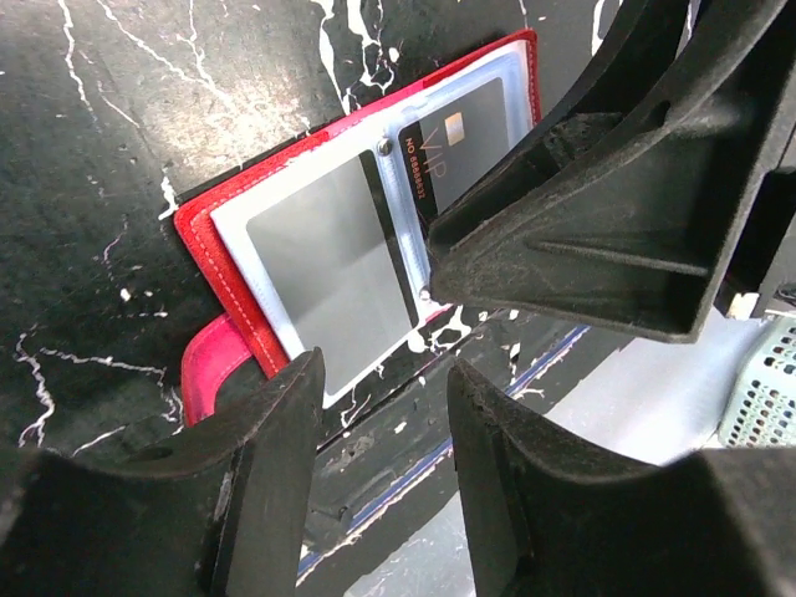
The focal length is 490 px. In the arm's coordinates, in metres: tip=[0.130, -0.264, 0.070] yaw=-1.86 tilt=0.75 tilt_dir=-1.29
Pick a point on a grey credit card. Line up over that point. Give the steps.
Grey credit card: pixel (330, 255)
Spot straight below the gripper: (311, 307)
Gap right in the picture ≈ 0.009 m
Gap up in the picture ≈ 0.018 m
Picture right, in the arm's axes = (cos(yaw), sin(yaw)) = (cos(-1.86), sin(-1.86)) = (-0.285, -0.958)
Picture up, in the arm's axes = (-sin(yaw), cos(yaw)) = (0.958, -0.285)
Move = gap right × picture right + gap up × picture up = 0.009 × (-0.285, -0.958) + 0.018 × (0.958, -0.285) = (0.015, -0.014) m
Target = tip + move = (0.130, -0.264) + (0.015, -0.014) = (0.145, -0.278) m
Distance to move = √(0.015² + (-0.014)²) = 0.021 m
Lined up before moving (within 0.02 m)? 0.021 ≥ 0.02, so no
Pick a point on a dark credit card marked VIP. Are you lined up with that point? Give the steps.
Dark credit card marked VIP: pixel (467, 143)
Spot straight below the gripper: (311, 307)
Gap right in the picture ≈ 0.073 m
Gap up in the picture ≈ 0.051 m
Picture right, in the arm's axes = (cos(yaw), sin(yaw)) = (cos(-1.86), sin(-1.86)) = (-0.285, -0.958)
Picture up, in the arm's axes = (-sin(yaw), cos(yaw)) = (0.958, -0.285)
Move = gap right × picture right + gap up × picture up = 0.073 × (-0.285, -0.958) + 0.051 × (0.958, -0.285) = (0.028, -0.084) m
Target = tip + move = (0.130, -0.264) + (0.028, -0.084) = (0.158, -0.348) m
Distance to move = √(0.028² + (-0.084)²) = 0.089 m
Lined up (within 0.02 m)? 0.089 ≥ 0.02, so no
